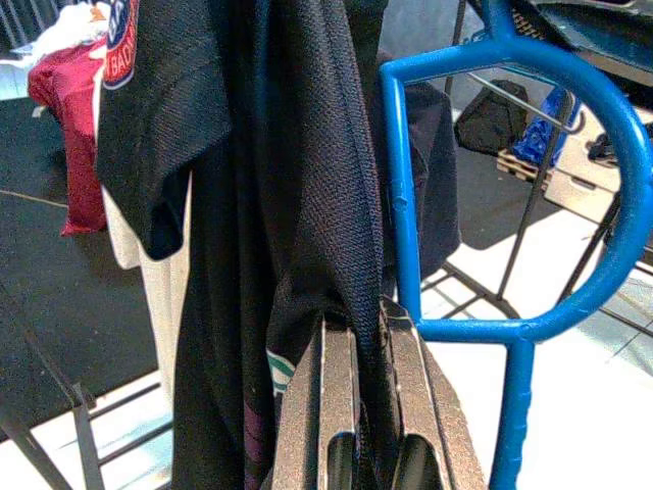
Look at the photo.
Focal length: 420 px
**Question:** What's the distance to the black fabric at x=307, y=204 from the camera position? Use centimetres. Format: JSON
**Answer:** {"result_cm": 9.0}

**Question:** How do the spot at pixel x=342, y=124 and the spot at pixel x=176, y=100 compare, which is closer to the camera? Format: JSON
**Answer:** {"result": "spot at pixel x=342, y=124"}

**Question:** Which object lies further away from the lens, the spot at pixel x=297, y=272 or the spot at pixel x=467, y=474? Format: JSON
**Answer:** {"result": "spot at pixel x=297, y=272"}

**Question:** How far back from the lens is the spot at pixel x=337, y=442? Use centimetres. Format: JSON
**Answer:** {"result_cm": 6.4}

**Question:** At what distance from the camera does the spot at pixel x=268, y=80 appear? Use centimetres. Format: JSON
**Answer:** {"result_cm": 12.5}

